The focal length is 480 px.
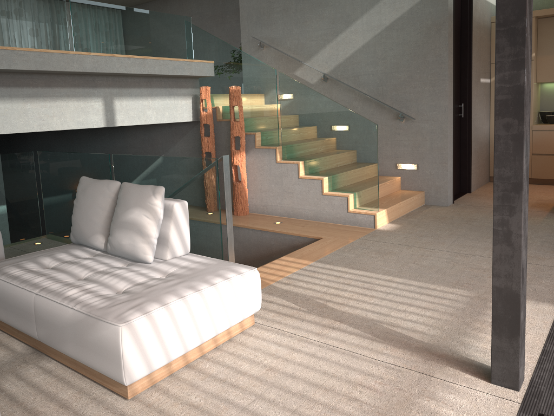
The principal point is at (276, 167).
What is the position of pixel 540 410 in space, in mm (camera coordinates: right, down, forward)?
(1125, 1038, 2043)

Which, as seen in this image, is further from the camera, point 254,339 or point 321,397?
point 254,339

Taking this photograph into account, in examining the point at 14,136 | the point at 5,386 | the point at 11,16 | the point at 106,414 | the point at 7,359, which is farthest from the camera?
the point at 14,136

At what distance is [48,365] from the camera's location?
2599 millimetres

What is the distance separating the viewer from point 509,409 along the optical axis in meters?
2.07

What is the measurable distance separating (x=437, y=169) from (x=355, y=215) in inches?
59.5

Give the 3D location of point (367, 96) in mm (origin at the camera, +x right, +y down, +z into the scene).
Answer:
(1205, -958, 6395)

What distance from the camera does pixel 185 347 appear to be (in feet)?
8.03

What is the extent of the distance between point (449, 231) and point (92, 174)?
362cm

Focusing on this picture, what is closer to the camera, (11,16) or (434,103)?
(11,16)

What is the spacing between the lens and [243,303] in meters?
2.79

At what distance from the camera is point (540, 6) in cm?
746

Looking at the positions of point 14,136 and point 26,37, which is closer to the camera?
point 26,37

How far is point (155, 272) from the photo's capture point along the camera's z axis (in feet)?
9.47

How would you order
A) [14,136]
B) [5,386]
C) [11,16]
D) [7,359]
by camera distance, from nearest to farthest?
[5,386] → [7,359] → [11,16] → [14,136]

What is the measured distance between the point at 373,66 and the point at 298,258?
10.7 ft

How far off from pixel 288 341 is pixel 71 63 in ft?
11.4

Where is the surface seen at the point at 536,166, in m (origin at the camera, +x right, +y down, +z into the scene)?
(3.92, -0.03, 7.21)

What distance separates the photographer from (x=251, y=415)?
2101 mm

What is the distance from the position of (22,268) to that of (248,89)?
3677mm

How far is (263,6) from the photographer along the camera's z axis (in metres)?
7.38

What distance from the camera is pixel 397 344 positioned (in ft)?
8.75

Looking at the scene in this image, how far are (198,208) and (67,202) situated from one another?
1957 millimetres
